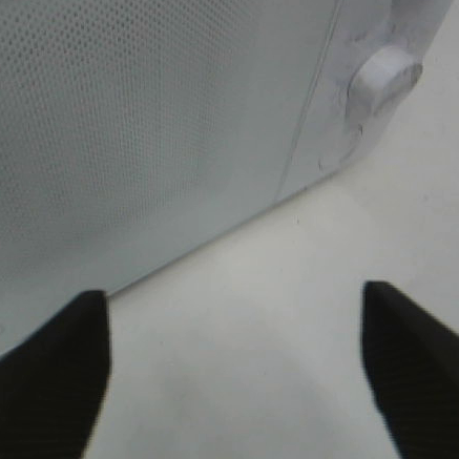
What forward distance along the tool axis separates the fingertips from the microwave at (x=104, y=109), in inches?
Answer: 2.6 in.
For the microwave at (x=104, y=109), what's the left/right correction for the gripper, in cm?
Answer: 4.0 cm left.
